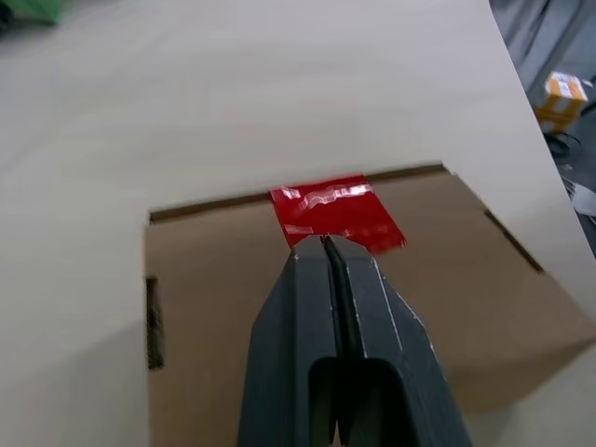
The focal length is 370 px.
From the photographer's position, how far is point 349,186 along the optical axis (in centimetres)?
15.7

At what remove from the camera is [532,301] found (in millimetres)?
113

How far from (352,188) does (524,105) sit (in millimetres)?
263

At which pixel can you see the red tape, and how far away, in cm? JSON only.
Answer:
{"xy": [334, 212], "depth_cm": 14.5}

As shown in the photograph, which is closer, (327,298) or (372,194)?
(327,298)

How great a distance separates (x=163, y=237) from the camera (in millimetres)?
123

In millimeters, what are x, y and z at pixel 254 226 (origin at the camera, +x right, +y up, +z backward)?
(-16, -1, -136)

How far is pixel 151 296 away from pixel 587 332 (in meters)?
0.131

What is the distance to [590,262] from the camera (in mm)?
204

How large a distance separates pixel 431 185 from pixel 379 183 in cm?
2.2

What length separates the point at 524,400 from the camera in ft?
0.491

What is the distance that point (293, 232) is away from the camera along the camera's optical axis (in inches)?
5.37

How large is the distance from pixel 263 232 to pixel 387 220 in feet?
0.157

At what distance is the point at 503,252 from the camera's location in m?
0.128

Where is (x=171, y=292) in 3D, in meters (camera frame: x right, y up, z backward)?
(-0.038, -0.020, -0.110)

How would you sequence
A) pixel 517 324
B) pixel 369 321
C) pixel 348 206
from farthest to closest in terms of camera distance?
pixel 348 206, pixel 517 324, pixel 369 321

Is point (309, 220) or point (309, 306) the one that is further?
point (309, 220)

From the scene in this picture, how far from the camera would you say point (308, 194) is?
0.504ft
